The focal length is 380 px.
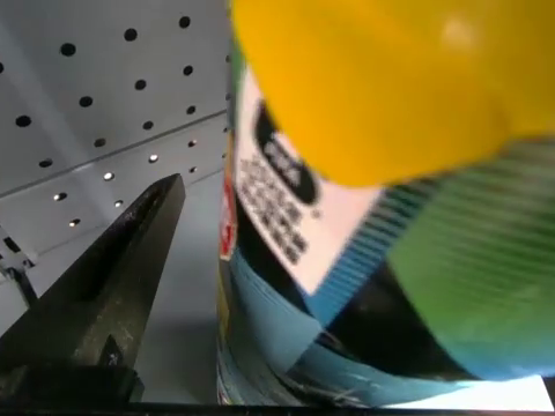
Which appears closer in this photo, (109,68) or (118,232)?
(118,232)

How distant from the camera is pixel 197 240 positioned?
0.233m

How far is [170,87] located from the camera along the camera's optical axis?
196 mm

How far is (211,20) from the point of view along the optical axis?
0.184m

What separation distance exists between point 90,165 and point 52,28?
71 mm

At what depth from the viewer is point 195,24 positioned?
18.1cm

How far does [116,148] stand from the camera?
0.201m

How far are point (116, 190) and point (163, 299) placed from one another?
0.067 metres

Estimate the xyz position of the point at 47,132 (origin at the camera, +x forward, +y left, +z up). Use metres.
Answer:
(0.173, 0.100, 0.033)

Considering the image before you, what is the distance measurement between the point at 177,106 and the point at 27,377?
0.164 meters

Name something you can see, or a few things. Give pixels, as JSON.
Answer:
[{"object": "can", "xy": [416, 288]}]

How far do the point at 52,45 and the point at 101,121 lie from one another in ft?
0.137

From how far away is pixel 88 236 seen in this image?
23.2 cm

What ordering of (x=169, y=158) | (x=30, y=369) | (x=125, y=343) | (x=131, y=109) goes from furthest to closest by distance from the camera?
(x=169, y=158) > (x=131, y=109) > (x=125, y=343) > (x=30, y=369)

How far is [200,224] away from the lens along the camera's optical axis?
239 millimetres

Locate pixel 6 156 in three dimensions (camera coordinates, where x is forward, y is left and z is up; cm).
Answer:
(16.9, 11.5, 2.2)

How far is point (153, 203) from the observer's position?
0.371 feet
